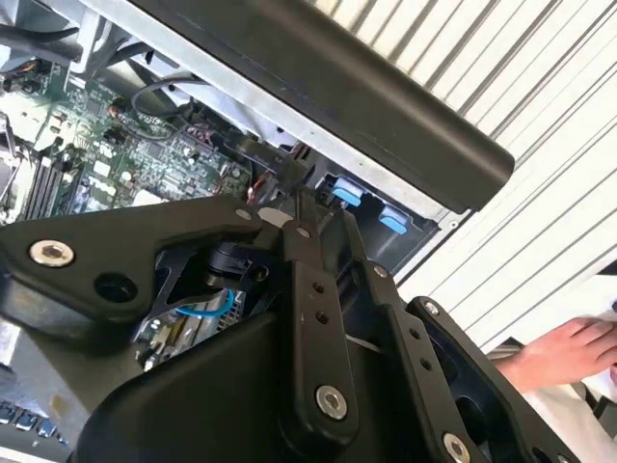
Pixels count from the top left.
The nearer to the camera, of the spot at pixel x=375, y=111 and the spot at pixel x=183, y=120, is the spot at pixel x=375, y=111.
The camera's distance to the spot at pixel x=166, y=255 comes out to 8.8 cm.
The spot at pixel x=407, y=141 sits 17.9 cm from the camera.
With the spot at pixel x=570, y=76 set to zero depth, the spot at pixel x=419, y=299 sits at -19.3 cm.
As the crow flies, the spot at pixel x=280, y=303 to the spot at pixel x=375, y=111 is 11.1 cm.
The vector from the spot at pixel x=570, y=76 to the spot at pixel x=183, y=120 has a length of 32.5 cm.
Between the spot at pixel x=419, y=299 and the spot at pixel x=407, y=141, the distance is 8.8 cm.
